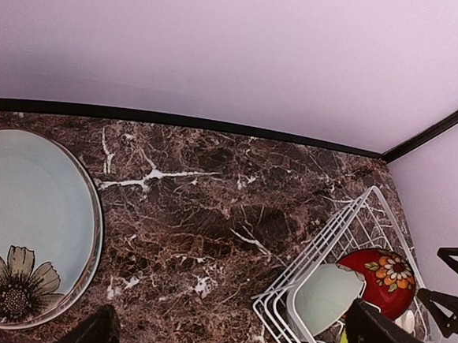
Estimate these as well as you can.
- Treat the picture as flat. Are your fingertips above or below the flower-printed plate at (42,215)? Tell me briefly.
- The fingertips appear below the flower-printed plate at (42,215) in the picture.
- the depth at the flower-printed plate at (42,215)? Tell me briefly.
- Looks like 22.0 cm.
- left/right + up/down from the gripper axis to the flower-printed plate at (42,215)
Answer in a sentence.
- It's 18.4 cm to the left and 3.6 cm down.
